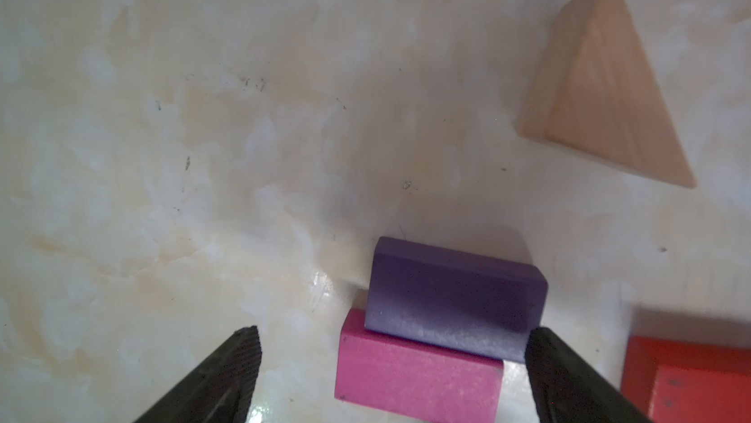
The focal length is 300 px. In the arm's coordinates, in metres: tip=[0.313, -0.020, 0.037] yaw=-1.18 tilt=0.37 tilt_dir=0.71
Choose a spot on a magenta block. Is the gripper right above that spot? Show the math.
Magenta block: at (416, 381)
Going straight down, the gripper lands at: (392, 318)
Offset right in the picture ≈ 0.009 m
Offset up in the picture ≈ -0.023 m
Picture right, in the arm's axes = (cos(yaw), sin(yaw)) = (cos(-1.18), sin(-1.18)) = (0.381, -0.925)
Picture up, in the arm's axes = (-sin(yaw), cos(yaw)) = (0.925, 0.381)
Move = offset right · picture right + offset up · picture up = 0.009 · (0.381, -0.925) + (-0.023) · (0.925, 0.381) = (-0.018, -0.017) m
Target = tip + move = (0.313, -0.020) + (-0.018, -0.017) = (0.295, -0.037) m
Length of the move = √((-0.018)² + (-0.017)²) = 0.025 m
Lined up (within 0.02 m)? 0.025 ≥ 0.02, so no
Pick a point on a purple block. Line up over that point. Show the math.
Purple block: at (454, 305)
Going straight down, the gripper lands at: (392, 318)
Offset right in the picture ≈ 0.022 m
Offset up in the picture ≈ 0.006 m
Picture right, in the arm's axes = (cos(yaw), sin(yaw)) = (cos(-1.18), sin(-1.18)) = (0.381, -0.925)
Picture up, in the arm's axes = (-sin(yaw), cos(yaw)) = (0.925, 0.381)
Move = offset right · picture right + offset up · picture up = 0.022 · (0.381, -0.925) + 0.006 · (0.925, 0.381) = (0.014, -0.018) m
Target = tip + move = (0.313, -0.020) + (0.014, -0.018) = (0.327, -0.038) m
Length of the move = √(0.014² + (-0.018)²) = 0.023 m
Lined up to begin with (within 0.02 m)? 0.023 ≥ 0.02, so no
